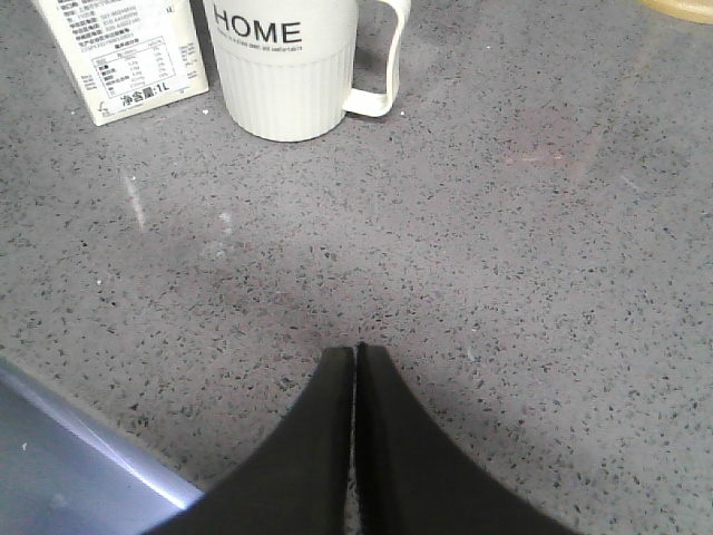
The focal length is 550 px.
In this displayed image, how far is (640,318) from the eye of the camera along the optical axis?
0.860ft

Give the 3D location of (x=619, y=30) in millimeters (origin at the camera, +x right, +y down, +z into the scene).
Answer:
(198, -166, 409)

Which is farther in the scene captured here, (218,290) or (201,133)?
(201,133)

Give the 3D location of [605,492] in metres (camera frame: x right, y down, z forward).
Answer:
(0.098, 0.092, 0.216)

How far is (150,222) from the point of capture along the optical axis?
27.9cm

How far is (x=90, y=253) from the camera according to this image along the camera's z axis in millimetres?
266

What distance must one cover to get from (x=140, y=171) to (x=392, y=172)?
0.137 metres

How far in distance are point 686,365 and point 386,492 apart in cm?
23.8

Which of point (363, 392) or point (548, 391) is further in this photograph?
point (548, 391)

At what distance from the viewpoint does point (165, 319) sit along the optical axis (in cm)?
24.8

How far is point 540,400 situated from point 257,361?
0.122m

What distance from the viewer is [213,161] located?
0.305m

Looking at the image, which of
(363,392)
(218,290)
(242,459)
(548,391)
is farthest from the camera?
(218,290)

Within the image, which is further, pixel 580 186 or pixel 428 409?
pixel 580 186

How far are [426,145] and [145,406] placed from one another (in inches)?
8.01

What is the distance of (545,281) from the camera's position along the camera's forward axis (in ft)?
0.889

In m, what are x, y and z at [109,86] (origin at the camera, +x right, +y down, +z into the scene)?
(-0.130, -0.090, 0.297)

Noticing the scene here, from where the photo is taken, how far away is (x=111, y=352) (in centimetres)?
23.8

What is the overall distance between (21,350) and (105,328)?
0.034m

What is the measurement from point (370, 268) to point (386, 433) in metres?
0.192

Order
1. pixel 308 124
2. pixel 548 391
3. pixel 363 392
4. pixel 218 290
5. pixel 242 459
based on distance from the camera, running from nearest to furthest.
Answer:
pixel 363 392 < pixel 242 459 < pixel 548 391 < pixel 218 290 < pixel 308 124

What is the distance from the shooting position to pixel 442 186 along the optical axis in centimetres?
30.4

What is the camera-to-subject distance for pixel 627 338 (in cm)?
25.5
